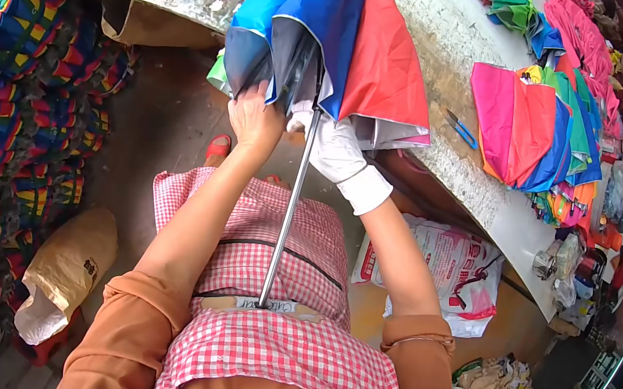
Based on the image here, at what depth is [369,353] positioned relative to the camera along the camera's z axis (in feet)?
0.729

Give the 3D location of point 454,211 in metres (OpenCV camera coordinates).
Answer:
(0.728, 0.069, 1.207)

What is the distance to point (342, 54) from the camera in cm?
31.1

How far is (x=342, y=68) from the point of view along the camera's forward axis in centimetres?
32.1

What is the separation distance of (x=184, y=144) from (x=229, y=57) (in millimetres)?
930

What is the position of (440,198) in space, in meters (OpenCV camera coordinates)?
(0.670, 0.010, 1.269)

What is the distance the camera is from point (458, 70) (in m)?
0.500

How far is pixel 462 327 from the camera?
104.9cm

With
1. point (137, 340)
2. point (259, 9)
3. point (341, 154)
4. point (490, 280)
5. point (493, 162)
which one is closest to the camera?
point (137, 340)

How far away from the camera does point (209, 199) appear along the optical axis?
0.297 m

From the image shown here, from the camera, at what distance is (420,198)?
50.70 inches

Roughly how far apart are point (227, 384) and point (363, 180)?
11.67 inches

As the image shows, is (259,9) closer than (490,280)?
Yes

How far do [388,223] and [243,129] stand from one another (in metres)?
0.239

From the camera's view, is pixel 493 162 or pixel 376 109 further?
pixel 493 162

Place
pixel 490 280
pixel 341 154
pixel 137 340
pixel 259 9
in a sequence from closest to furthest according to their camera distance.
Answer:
pixel 137 340 < pixel 259 9 < pixel 341 154 < pixel 490 280

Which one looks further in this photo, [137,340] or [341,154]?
[341,154]

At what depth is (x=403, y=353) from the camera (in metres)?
0.262

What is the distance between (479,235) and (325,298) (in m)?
1.062

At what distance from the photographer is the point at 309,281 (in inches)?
13.42

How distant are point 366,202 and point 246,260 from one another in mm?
176

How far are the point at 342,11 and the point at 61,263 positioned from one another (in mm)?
1089

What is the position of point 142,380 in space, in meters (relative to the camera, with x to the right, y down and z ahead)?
(-0.120, 0.138, 0.131)
